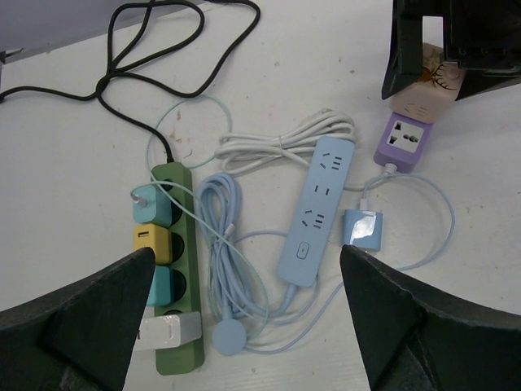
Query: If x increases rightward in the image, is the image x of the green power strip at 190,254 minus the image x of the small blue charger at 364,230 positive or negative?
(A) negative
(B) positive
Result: A
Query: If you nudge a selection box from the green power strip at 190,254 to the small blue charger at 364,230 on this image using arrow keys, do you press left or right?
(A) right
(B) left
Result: A
